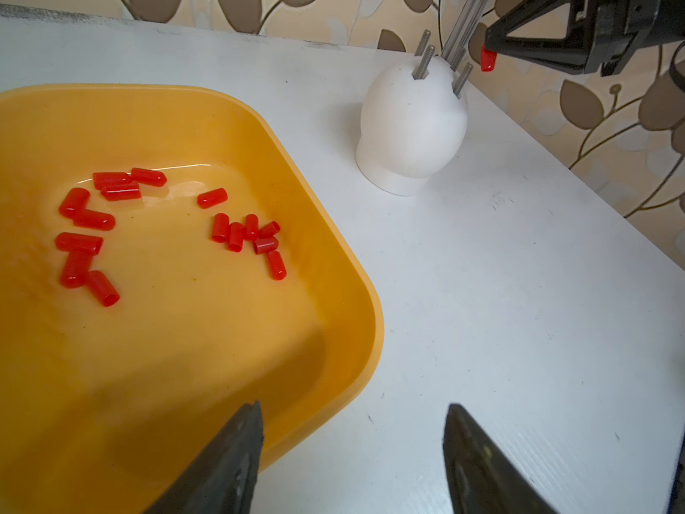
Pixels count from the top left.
Could you estimate how far the spot at pixel x=287, y=54 is from the camera?
(1) 32.8 centimetres (2) 64.5 centimetres (3) 46.0 centimetres

(3) 46.0 centimetres

Could you estimate how far the spot at pixel x=535, y=461 is from the camera?
(1) 15.0 centimetres (2) 21.2 centimetres

(2) 21.2 centimetres

Could you estimate how far the spot at pixel x=584, y=39 is from the camera?
(1) 44.1 centimetres (2) 20.6 centimetres (3) 94.5 centimetres (4) 202.5 centimetres

(2) 20.6 centimetres

Could you estimate how far the spot at pixel x=369, y=140 is from the camera?
(1) 104.1 centimetres (2) 31.9 centimetres (3) 47.3 centimetres (4) 70.2 centimetres

(2) 31.9 centimetres

Could you estimate how far the spot at pixel x=328, y=468 is from the camera?
(1) 34.0 centimetres (2) 17.3 centimetres (3) 8.8 centimetres

(2) 17.3 centimetres

Could you estimate how far the spot at pixel x=509, y=431 is from the camera?
(1) 38.1 centimetres (2) 21.9 centimetres

(2) 21.9 centimetres

Could you estimate how far the spot at pixel x=591, y=462 is from the camera?
(1) 14.5 centimetres (2) 22.4 centimetres

(2) 22.4 centimetres

